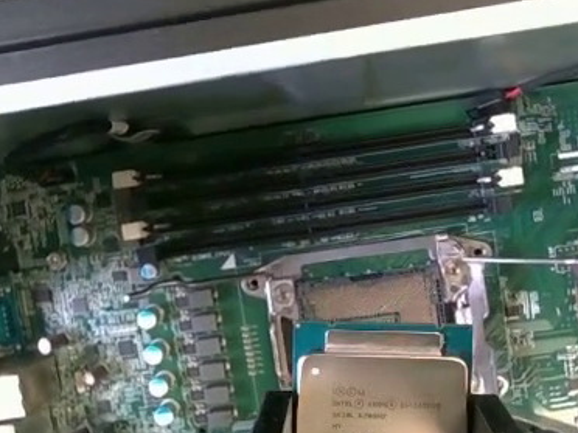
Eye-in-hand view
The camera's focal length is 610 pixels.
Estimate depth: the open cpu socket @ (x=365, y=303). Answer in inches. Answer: ~9.8 inches
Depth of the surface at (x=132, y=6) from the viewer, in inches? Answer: ~4.1 inches
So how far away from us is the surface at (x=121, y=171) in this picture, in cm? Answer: ~24.6 centimeters
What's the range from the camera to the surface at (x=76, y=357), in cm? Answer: ~27.0 centimeters
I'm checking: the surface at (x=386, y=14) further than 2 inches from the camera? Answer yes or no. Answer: yes
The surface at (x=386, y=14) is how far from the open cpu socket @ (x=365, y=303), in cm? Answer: ~16.4 centimeters
